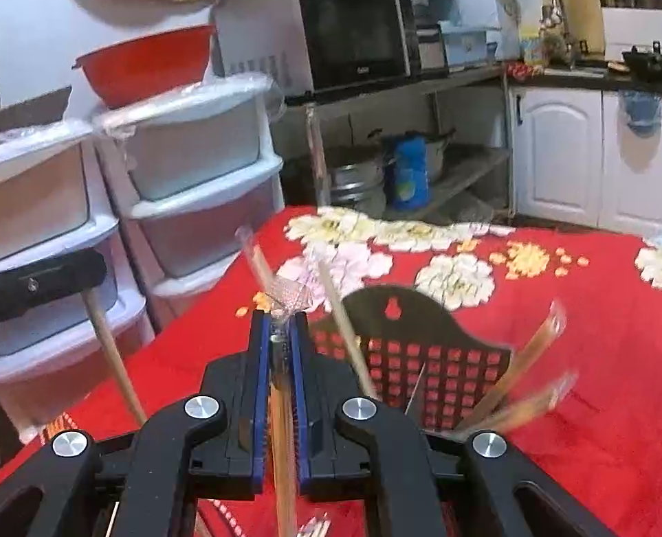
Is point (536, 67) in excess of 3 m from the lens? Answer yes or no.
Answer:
no
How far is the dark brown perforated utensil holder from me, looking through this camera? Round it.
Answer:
0.30 m
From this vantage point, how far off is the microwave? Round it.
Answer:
0.87 m
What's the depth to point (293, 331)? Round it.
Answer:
0.11 m
